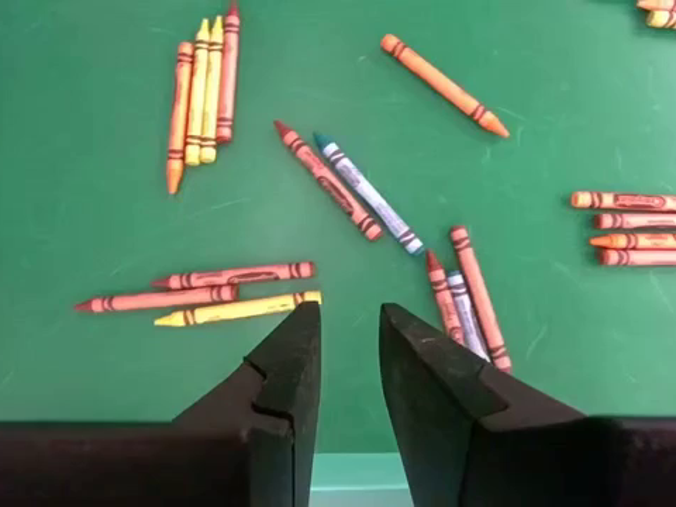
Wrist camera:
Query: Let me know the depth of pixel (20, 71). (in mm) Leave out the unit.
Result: 271
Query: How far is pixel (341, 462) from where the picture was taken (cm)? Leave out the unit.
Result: 24.1
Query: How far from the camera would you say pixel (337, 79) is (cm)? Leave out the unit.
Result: 27.5
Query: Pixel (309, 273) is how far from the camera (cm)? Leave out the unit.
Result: 25.1
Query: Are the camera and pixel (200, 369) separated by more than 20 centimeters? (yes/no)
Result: Yes.
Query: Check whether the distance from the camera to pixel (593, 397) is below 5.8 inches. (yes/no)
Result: No.
